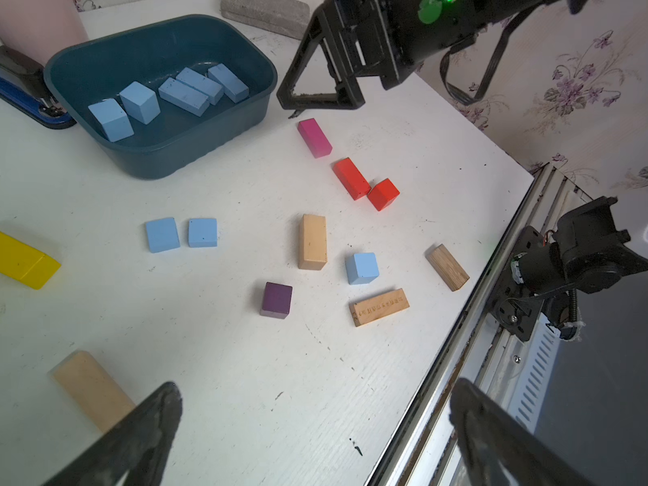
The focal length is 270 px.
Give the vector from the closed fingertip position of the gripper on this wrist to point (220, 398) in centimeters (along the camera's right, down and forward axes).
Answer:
(-9.9, 9.4, 17.2)

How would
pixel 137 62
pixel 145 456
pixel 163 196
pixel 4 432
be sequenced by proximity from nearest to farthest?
pixel 145 456, pixel 4 432, pixel 163 196, pixel 137 62

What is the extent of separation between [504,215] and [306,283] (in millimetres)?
394

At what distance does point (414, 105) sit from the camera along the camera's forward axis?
0.551m

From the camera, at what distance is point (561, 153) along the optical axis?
58.9 centimetres

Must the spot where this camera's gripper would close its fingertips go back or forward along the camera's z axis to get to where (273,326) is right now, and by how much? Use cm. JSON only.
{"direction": "forward", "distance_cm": 21.2}

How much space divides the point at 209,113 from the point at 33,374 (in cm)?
34.0

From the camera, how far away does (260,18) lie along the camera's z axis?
1.607 ft

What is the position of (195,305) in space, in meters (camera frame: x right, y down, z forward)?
(-0.139, 0.063, 0.293)

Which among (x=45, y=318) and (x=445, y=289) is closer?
(x=45, y=318)

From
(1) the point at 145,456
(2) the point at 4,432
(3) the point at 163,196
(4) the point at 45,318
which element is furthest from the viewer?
(3) the point at 163,196

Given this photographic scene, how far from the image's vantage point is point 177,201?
332 millimetres

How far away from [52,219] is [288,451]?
335 millimetres

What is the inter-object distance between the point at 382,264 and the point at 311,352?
148 mm

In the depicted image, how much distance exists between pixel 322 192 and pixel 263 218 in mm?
97

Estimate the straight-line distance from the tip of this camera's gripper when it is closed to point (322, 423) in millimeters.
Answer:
227

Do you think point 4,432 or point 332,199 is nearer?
point 4,432

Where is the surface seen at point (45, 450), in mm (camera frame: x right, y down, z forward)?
(-228, 159, 218)

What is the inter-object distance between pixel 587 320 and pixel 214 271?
57.3cm

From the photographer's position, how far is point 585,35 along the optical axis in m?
0.480

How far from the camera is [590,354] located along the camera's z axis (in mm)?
424

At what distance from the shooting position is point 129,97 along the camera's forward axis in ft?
1.093

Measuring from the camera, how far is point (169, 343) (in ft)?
0.894

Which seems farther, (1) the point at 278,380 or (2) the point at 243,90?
(2) the point at 243,90

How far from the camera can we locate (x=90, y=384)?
0.763 feet

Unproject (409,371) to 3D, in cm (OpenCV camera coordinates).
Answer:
(10.3, 14.5, 33.3)

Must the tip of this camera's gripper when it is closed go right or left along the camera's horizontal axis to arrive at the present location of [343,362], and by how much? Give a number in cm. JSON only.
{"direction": "right", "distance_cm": 2.4}
